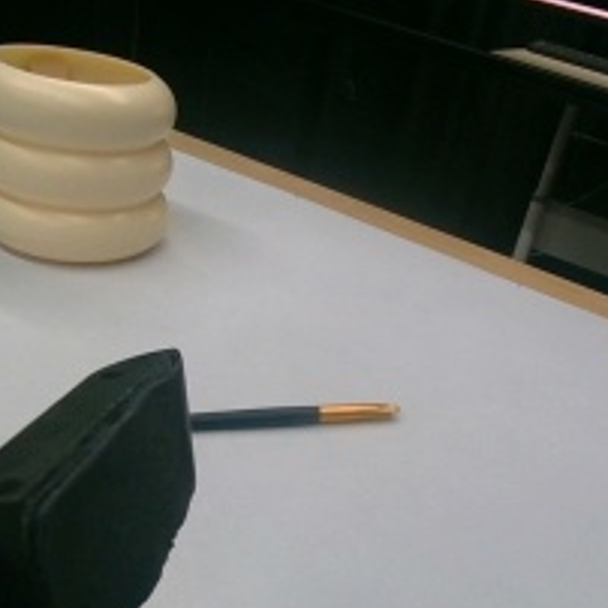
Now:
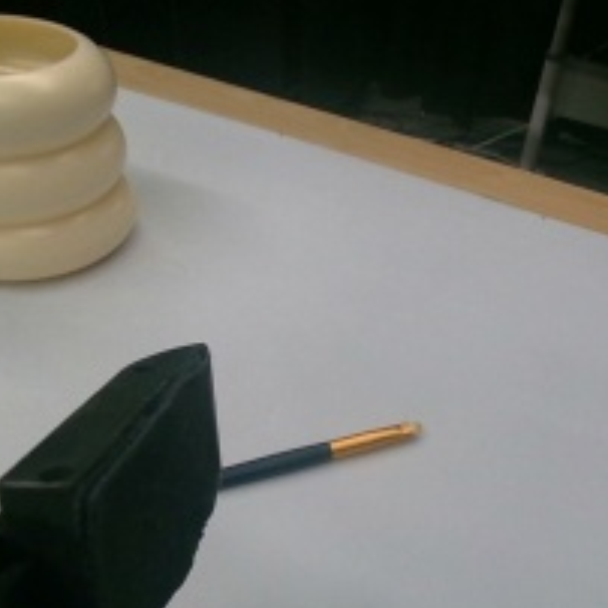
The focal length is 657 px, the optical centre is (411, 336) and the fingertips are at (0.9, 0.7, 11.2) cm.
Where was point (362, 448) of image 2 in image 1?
[346, 417]
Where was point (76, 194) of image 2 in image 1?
[121, 194]
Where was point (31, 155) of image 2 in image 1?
[92, 151]
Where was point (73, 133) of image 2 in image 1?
[131, 143]
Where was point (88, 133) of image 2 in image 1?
[144, 147]
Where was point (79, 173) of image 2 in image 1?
[128, 177]
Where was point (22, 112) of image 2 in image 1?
[94, 115]
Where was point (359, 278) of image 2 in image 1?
[356, 301]
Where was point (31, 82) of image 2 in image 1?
[107, 94]
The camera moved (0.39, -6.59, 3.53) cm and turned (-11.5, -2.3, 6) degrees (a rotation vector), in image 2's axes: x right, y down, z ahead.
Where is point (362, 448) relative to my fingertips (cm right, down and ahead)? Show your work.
Same point in image 1: (346, 417)
Lens distortion: small
Corrected for the turn = (346, 417) rotated by (11.5, 2.3, -6) degrees = (375, 290)
Parallax in y = 290 − 448 = -158 px
Pixels from centre = 290 − 336 = -46 px
Depth = (focal length × move down − pixels from centre × move ahead) ÷ parallax = (657 × (-6.59) − (-46) × 3.53) ÷ (-158) = (-4329.63 − (-162.38)) ÷ (-158) = -4167.25 ÷ (-158) = 26.4 cm
Right of the camera = (x − centre x) × depth ÷ focal length = (362 − 411) × 26.4 ÷ 657 = -2.0 cm
Down from the camera = (y − centre y) × depth ÷ focal length = (448 − 336) × 26.4 ÷ 657 = 4.5 cm
Offset = (right, down, depth) − fingertips = (-2.0, 4.5, 26.4) − (0.9, 0.7, 11.2) = (-2.9, 3.8, 15.2) cm
Would closing now pinch that exact spot? no
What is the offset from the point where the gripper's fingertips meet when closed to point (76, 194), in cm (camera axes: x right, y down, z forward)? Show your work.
Same point in image 1: (121, 194)
Lens distortion: small
Corrected for the turn = (121, 194) rotated by (11.5, 2.3, -6) degrees = (115, 84)
Parallax in y = 84 − 194 = -110 px
Pixels from centre = 84 − 336 = -252 px
Depth = (focal length × move down − pixels from centre × move ahead) ÷ parallax = (657 × (-6.59) − (-252) × 3.53) ÷ (-110) = (-4329.63 − (-889.56)) ÷ (-110) = -3440.07 ÷ (-110) = 31.3 cm
Right of the camera ≈ -16.1 cm
Down from the camera ≈ -6.9 cm
Offset = (right, down, depth) − fingertips = (-16.1, -6.9, 31.3) − (0.9, 0.7, 11.2) = (-17.0, -7.6, 20.1) cm
Would closing now pinch that exact spot? no
